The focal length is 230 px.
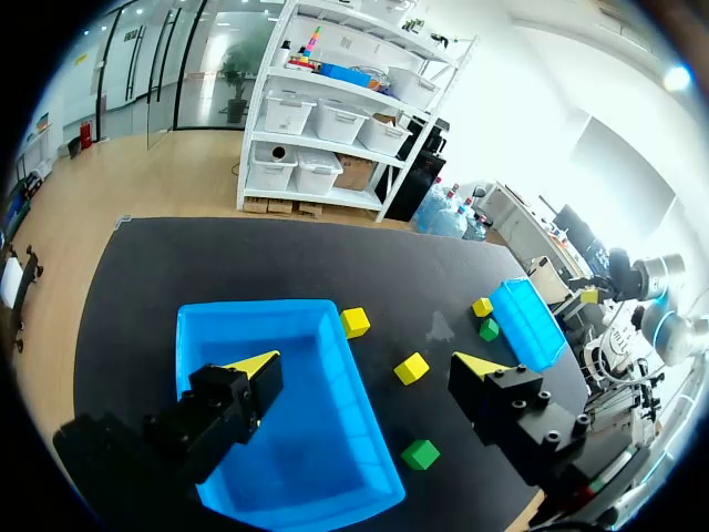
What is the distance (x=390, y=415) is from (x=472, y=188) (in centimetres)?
313.6

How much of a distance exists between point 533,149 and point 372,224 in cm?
282.9

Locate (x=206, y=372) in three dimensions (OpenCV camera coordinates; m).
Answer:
(-0.057, 0.037, 0.064)

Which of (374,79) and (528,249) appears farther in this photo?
(528,249)

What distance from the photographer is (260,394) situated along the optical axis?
0.260ft

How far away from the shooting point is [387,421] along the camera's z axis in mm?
246

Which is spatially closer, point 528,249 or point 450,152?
point 450,152

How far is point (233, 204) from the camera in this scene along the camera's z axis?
141.6cm

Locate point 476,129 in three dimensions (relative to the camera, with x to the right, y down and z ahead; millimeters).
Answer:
(1308, -1659, 2139)

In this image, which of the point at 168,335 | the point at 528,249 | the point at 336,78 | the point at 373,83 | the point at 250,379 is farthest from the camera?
the point at 528,249

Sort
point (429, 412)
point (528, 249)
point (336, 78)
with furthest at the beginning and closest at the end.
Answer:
point (528, 249), point (336, 78), point (429, 412)

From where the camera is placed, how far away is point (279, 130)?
1100 millimetres

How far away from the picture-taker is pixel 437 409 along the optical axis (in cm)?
27.9

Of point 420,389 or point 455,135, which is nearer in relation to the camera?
point 420,389

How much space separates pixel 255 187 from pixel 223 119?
1825 millimetres

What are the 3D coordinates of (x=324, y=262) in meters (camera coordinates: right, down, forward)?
(-0.068, -0.014, 0.383)

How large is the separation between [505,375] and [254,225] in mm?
409

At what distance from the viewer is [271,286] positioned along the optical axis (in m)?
0.313

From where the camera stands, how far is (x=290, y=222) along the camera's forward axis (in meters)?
0.415

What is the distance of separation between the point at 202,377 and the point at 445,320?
40.6cm

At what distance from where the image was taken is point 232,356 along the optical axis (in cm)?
22.7

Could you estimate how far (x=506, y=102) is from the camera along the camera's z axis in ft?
6.190
